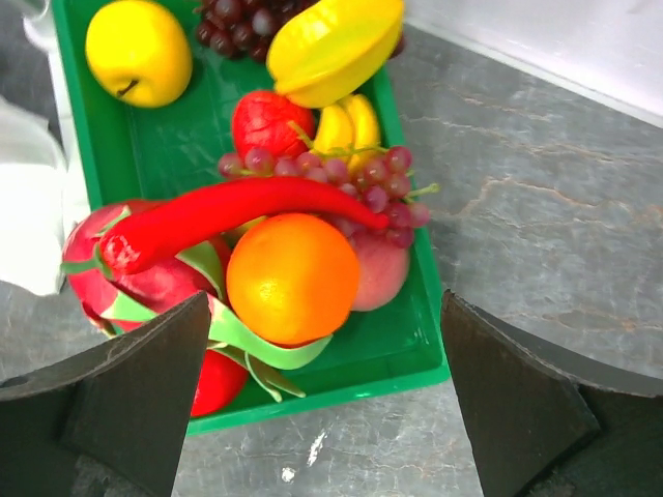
The estimated depth of the spot at pixel [570, 22] from the camera is 0.303 m.
As far as I can tell, the spot at pixel [625, 78] is 0.334 m from the camera.
Going straight from the spot at pixel [570, 22] to the spot at pixel [350, 253] covers 0.254 m.
The camera is separated from the spot at pixel [325, 375] by 0.332 m.
